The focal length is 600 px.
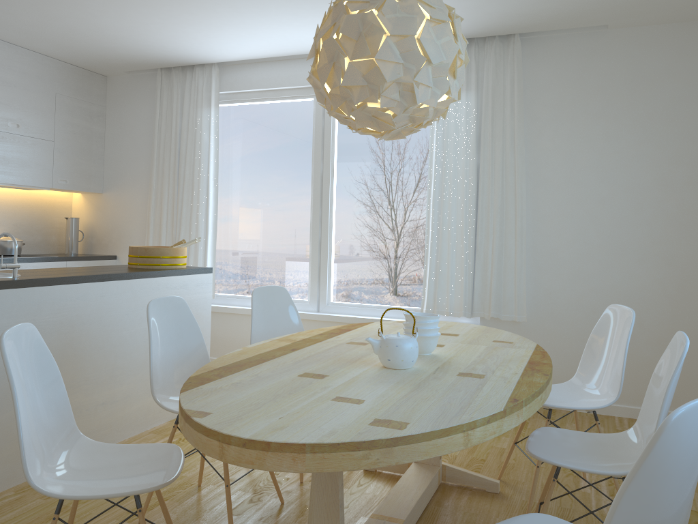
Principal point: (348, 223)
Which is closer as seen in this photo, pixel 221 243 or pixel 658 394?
pixel 658 394

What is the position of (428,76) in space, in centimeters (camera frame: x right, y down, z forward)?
(29, -54, 220)

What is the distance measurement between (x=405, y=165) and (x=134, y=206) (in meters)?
2.68

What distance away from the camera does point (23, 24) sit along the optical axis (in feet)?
14.7

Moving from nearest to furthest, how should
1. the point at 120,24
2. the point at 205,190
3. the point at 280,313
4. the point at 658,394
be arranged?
the point at 658,394
the point at 280,313
the point at 120,24
the point at 205,190

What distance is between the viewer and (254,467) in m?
1.36

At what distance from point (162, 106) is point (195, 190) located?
89 centimetres

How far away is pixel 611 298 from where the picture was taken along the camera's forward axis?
4204mm

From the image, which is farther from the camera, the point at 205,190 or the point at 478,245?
the point at 205,190

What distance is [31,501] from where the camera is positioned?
2.63 meters

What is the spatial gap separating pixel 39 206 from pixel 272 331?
3508 mm

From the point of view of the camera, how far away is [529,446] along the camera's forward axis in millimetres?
2110

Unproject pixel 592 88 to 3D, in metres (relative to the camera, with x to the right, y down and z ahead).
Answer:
(1.73, -0.96, 4.29)

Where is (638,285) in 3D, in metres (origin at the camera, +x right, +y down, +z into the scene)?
(1.99, 0.42, 4.15)

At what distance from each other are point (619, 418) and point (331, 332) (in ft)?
7.93

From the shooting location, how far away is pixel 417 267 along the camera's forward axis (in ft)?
15.8

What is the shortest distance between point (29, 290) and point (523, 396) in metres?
2.28

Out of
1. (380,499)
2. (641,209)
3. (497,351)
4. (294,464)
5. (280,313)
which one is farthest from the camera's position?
(641,209)

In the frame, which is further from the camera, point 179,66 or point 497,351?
point 179,66

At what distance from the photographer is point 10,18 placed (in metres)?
4.38

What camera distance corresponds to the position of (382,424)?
1493mm

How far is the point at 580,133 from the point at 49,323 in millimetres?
3587

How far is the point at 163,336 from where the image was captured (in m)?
2.63
